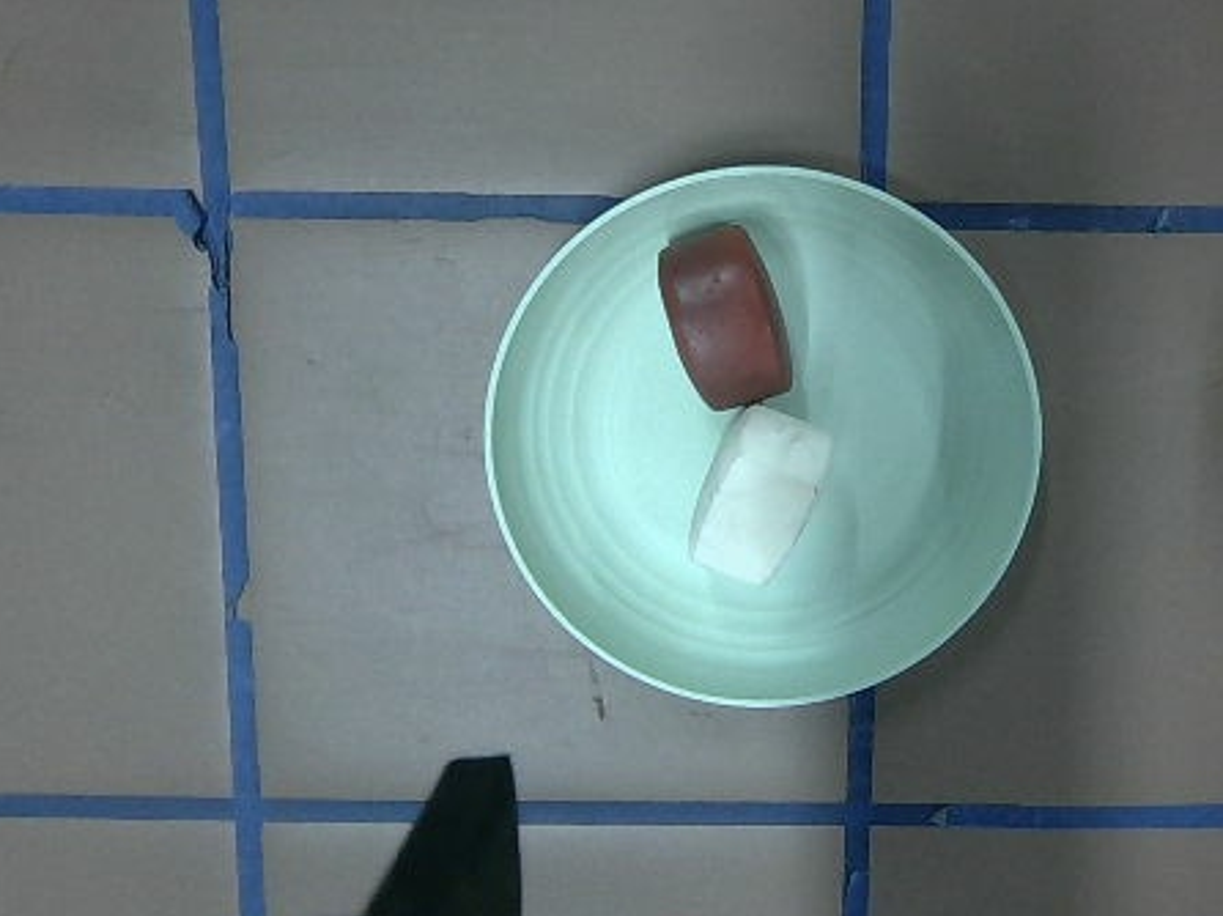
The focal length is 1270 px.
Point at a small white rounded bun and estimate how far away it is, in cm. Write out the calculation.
Pixel: (758, 495)
Endpoints: (729, 576), (789, 417)
Size in pixels = sqrt((789 - 729)**2 + (576 - 417)**2) = 170 px
Physical size ~ 6.0 cm
Distance from the camera = focal length * physical size / size in pixels = 1270 * 6.0 / 170 = 44.8 cm
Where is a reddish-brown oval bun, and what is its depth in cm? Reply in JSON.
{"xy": [728, 314], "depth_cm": 43.2}
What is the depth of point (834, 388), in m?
0.476
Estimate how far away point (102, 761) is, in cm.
49.8
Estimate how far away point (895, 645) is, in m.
0.477
